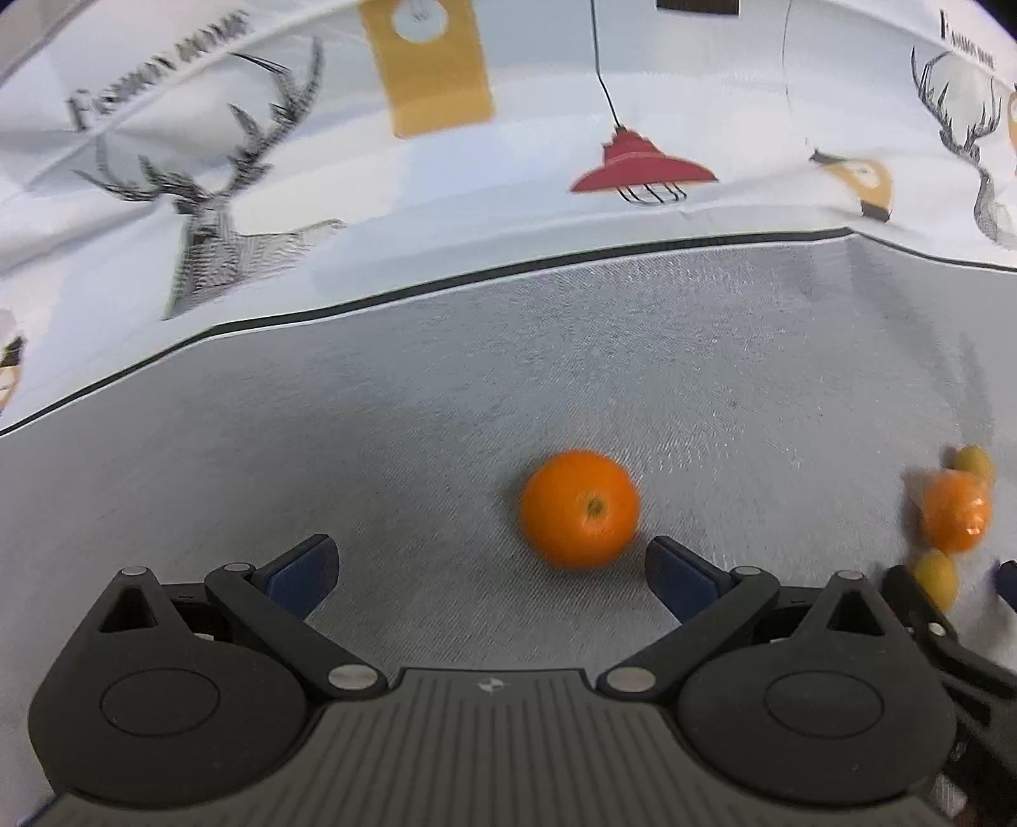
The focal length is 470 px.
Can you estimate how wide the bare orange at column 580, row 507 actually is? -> 1.5 inches
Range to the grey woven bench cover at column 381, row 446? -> 6.7 inches
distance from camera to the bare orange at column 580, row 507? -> 5.3 inches
